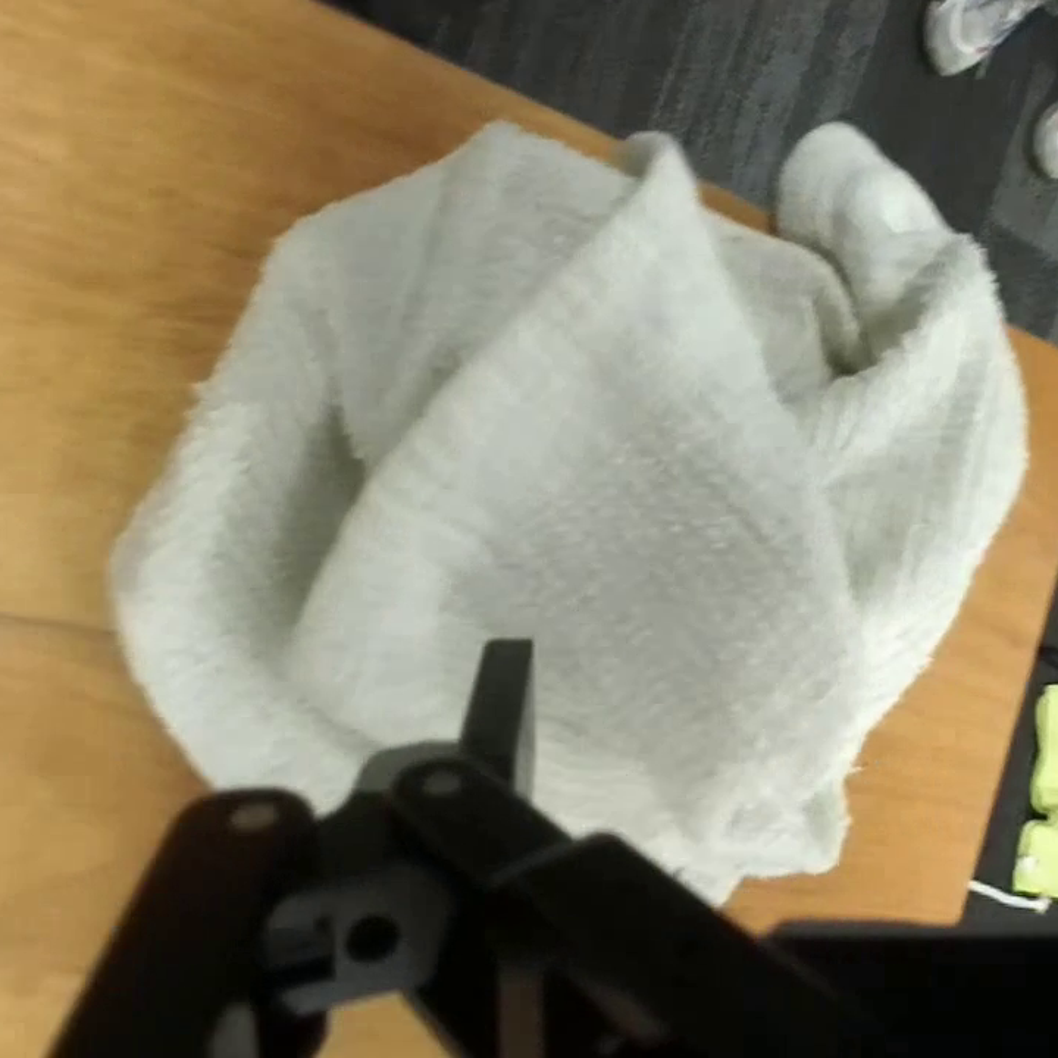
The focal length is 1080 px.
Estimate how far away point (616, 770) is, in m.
0.222
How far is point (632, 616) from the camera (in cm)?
21.4
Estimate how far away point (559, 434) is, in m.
0.206
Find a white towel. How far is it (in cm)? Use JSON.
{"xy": [612, 428], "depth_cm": 20.7}
